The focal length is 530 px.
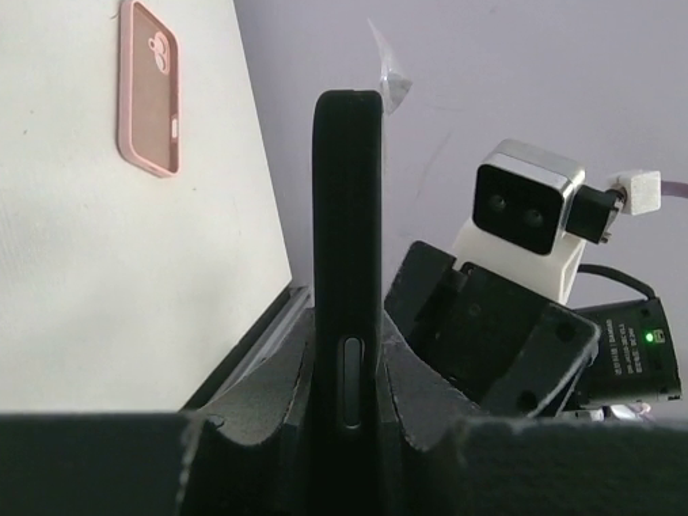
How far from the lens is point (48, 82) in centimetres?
37.6

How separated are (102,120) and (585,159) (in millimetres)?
599

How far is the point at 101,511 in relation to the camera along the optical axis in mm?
31

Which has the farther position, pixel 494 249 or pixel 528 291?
pixel 494 249

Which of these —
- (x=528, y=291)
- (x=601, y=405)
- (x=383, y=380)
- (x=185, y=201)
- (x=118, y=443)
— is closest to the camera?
(x=118, y=443)

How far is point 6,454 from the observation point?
0.033 m

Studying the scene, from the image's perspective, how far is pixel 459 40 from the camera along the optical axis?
704 millimetres

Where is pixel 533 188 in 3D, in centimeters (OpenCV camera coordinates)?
(8.4, -3.1, 23.2)

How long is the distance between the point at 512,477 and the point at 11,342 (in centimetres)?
36.7

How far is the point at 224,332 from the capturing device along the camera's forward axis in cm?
59.2

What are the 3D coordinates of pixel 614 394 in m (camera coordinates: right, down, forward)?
(0.142, 0.072, 0.275)

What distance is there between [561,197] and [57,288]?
0.325 m

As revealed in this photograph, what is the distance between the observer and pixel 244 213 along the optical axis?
26.40 inches

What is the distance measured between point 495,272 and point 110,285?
305 millimetres

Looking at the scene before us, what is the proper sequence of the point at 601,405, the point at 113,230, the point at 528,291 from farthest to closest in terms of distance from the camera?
the point at 113,230, the point at 601,405, the point at 528,291

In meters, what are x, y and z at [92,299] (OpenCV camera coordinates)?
(-0.187, 0.031, 0.399)

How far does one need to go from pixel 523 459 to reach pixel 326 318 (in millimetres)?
66

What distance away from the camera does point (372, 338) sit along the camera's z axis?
0.096m

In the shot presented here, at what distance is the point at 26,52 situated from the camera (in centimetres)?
35.9

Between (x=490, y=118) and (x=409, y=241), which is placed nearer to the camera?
(x=490, y=118)

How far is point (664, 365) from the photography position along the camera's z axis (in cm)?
27.1

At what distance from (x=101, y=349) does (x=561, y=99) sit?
0.625 m

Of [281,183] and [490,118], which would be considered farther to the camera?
[281,183]
